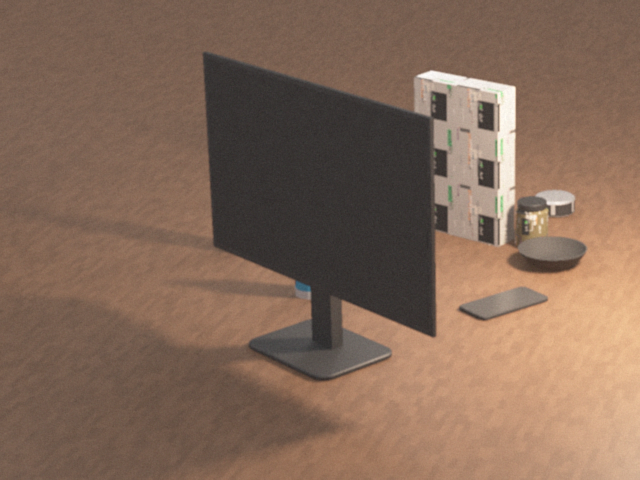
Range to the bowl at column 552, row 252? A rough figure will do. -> Close to 366 centimetres.
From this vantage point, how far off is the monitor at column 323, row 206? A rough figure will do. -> 315 centimetres or so.
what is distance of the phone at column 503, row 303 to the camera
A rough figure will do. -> Approximately 343 centimetres.
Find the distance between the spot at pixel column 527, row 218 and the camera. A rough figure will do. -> Roughly 367 centimetres from the viewpoint.
